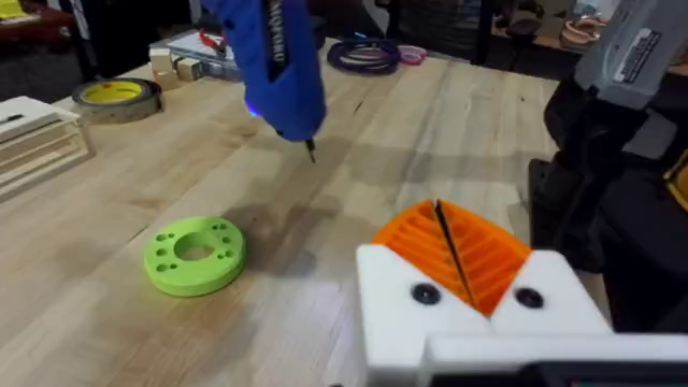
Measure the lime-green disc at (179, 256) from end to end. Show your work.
True size ≈ 8.6 cm
Edges: (144, 256), (244, 256)
Apparent size = 244 - 144 = 100 px
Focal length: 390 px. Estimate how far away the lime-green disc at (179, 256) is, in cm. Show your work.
Distance = focal length * true size / apparent size = 390 * 8.6 / 100 = 33.5 cm
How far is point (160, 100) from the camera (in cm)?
60.2
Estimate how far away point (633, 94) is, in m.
0.335
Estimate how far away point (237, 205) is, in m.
0.439
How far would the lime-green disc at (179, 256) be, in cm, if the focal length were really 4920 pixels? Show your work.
Distance = focal length * true size / apparent size = 4920 * 8.6 / 100 = 423.1 cm
